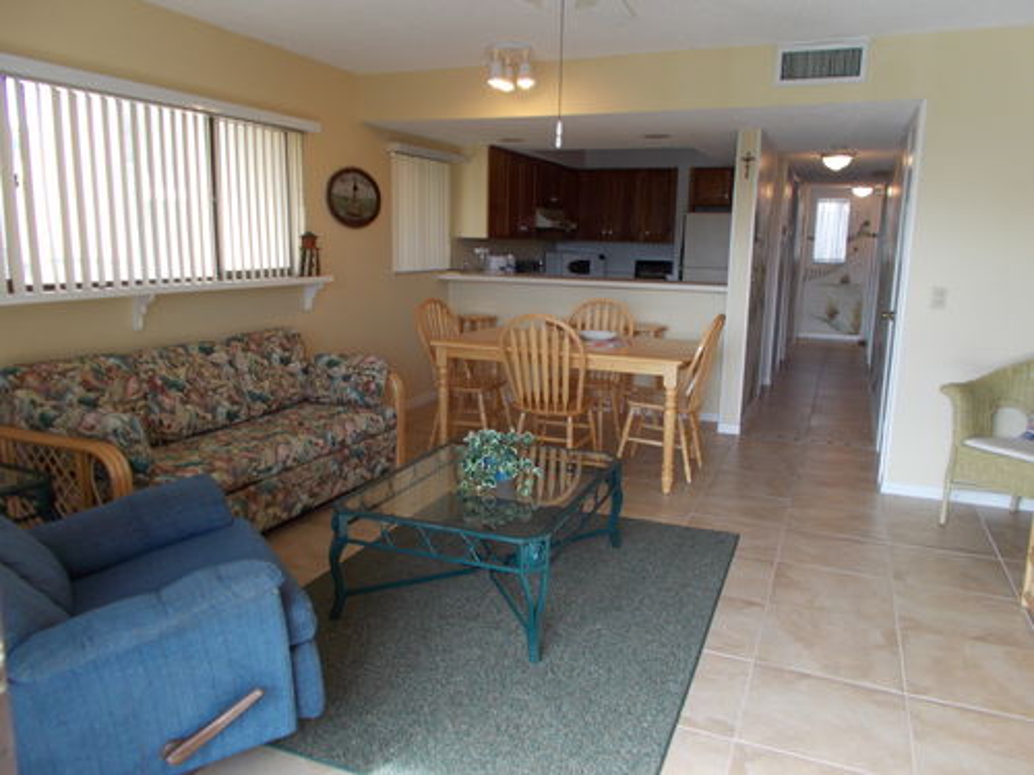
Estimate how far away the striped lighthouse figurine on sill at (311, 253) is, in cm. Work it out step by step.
Opposite edges: (310, 231), (309, 277)
Real size ≈ 28.1 cm
Apparent size = √((310 - 309)² + (277 - 231)²) = 46 px
Focal length ≈ 780 px
Depth = focal length × real size / apparent size = 780 × 28.1 / 46 = 476.5 cm
